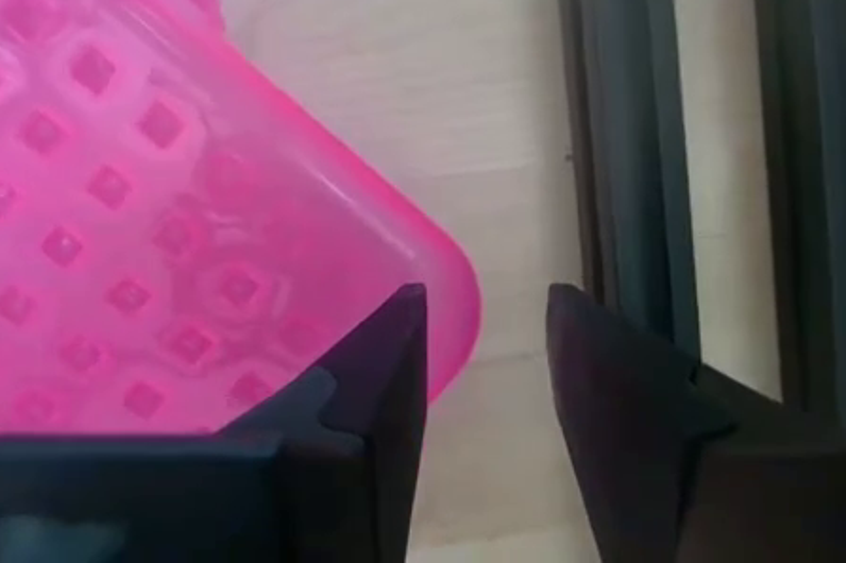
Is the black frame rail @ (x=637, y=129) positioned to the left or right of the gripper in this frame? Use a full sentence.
With respect to the fingers, the black frame rail @ (x=637, y=129) is located on the right.
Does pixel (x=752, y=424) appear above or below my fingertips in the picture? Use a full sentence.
In the picture, pixel (x=752, y=424) is below the fingertips.
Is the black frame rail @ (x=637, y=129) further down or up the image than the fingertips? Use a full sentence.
In the image, the black frame rail @ (x=637, y=129) appears further up.
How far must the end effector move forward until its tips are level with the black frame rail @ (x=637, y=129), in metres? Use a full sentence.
In the gripper's forward direction, the gap from the tips to the black frame rail @ (x=637, y=129) measures 0.043 m.
